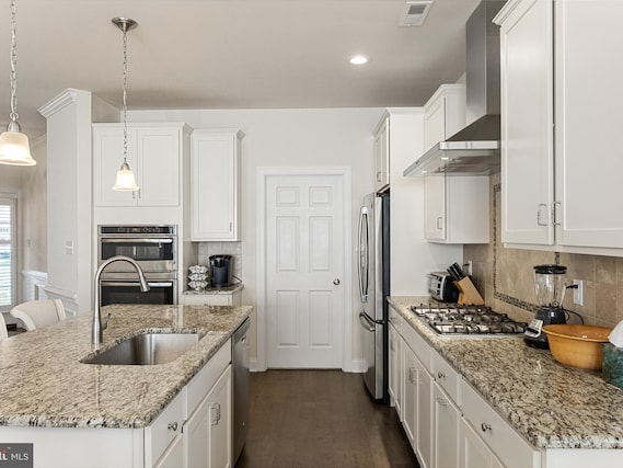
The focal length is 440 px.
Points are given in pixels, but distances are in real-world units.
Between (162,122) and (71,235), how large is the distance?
1.43 meters

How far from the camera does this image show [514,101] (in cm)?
188

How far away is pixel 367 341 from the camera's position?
4.01 m

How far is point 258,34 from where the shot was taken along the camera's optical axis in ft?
9.61

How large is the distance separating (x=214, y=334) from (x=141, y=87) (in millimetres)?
2776

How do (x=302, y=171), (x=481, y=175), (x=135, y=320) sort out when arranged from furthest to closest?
(x=302, y=171)
(x=481, y=175)
(x=135, y=320)

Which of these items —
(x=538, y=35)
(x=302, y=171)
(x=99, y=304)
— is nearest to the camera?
(x=538, y=35)

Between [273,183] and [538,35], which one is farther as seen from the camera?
[273,183]

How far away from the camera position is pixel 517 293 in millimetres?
2640

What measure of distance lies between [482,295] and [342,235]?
1.77m

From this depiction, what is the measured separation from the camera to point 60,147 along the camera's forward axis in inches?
167

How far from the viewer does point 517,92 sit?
1.85m

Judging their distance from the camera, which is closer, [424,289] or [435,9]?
[435,9]

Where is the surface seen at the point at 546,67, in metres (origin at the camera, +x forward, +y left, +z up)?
(1.60, -0.85, 0.60)

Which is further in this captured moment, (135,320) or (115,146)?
(115,146)

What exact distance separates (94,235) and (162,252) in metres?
0.66

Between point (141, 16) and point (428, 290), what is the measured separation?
2835 millimetres

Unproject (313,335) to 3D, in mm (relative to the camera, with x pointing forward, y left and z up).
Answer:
(4731, -23, -1098)

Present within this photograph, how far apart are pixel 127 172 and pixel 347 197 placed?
243 cm

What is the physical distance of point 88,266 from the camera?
407 centimetres

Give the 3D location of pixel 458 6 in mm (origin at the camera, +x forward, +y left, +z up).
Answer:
(2547, -849, 1318)

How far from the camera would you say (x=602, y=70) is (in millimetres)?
1296

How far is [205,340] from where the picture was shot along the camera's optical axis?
209cm
